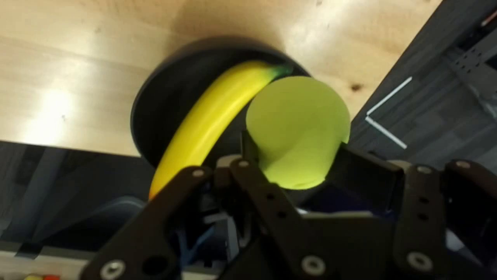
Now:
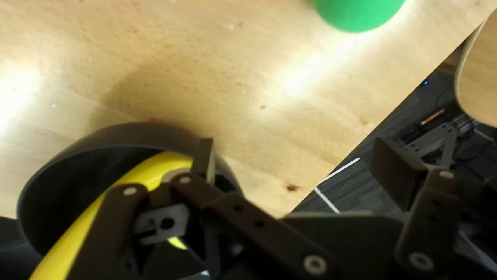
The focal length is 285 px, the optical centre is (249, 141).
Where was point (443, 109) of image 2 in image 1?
out of view
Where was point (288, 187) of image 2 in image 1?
[352, 87]
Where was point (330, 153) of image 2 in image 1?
[392, 41]
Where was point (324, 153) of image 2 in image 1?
[386, 42]
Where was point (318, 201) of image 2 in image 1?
[370, 130]
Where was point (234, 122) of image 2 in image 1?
[292, 26]
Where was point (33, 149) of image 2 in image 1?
[122, 87]
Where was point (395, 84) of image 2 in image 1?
out of view
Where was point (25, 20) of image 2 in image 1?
out of view
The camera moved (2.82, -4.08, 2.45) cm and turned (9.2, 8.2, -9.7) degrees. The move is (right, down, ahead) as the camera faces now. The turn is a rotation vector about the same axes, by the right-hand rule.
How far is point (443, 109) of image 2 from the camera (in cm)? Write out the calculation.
In image 1: out of view, so can't triangulate
Estimated depth ≈ 126.6 cm
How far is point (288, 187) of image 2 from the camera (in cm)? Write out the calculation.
In image 1: (352, 87)
Lens distortion: small
Corrected for the turn = (352, 87) rotated by (-9.2, -8.2, 9.7) degrees = (310, 148)
Parallax in y = 148 - 187 = -39 px
Pixels from centre = 148 - 141 = 7 px
Depth = (focal length · move down - pixels from centre · move ahead) / parallax = (285 · (-4.08) - 7 · 2.45) / (-39) = (-1162.8 - 17.15) / (-39) = -1179.95 / (-39) = 30.3 cm
